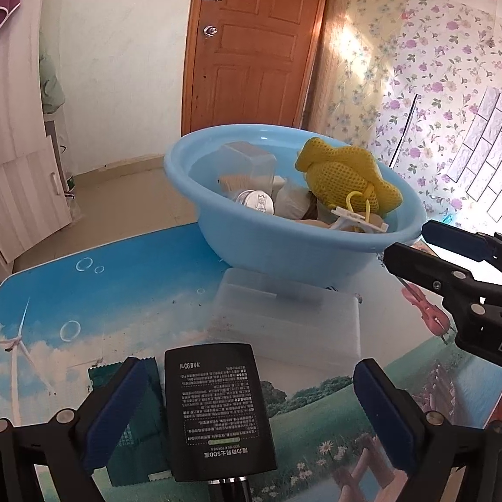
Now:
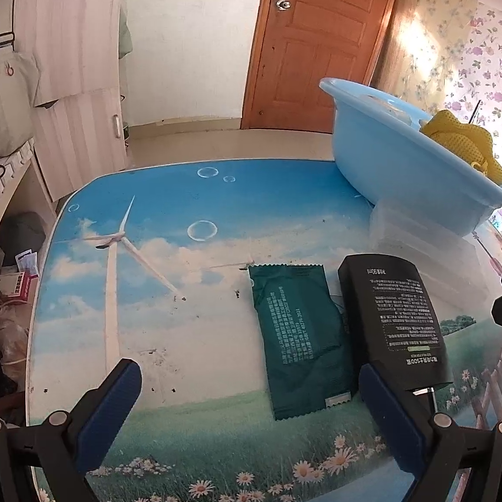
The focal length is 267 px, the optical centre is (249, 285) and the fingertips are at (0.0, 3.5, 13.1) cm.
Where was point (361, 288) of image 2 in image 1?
[170, 385]
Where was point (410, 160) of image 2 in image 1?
[241, 229]
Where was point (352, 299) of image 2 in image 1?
[166, 393]
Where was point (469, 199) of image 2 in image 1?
[329, 252]
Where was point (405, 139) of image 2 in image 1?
[230, 215]
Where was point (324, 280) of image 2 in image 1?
[156, 371]
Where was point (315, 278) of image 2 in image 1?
[145, 372]
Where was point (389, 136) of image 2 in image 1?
[216, 214]
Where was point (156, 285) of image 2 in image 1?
[38, 383]
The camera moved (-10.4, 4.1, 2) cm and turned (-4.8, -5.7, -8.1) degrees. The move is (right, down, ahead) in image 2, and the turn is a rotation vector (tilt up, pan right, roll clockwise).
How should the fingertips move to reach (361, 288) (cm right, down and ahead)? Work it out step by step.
Same point in image 1: (170, 385)
Lens distortion: too large to triangulate
Depth: about 14.0 cm
Right of the camera: about 6.3 cm
Down from the camera: about 0.2 cm
Offset = (right, down, depth) - fingertips = (6.3, 0.2, 14.0) - (0.0, 3.5, 13.1) = (6.3, -3.3, 0.9) cm
Would closing now pinch that exact spot? no
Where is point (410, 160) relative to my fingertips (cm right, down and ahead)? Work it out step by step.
Same point in image 1: (241, 229)
Lens distortion: too large to triangulate
Depth: about 15.9 cm
Right of the camera: about 12.2 cm
Down from the camera: about -9.5 cm
Offset = (right, down, depth) - fingertips = (12.2, -9.5, 15.9) - (0.0, 3.5, 13.1) = (12.2, -13.0, 2.8) cm
Would closing now pinch that exact spot? no
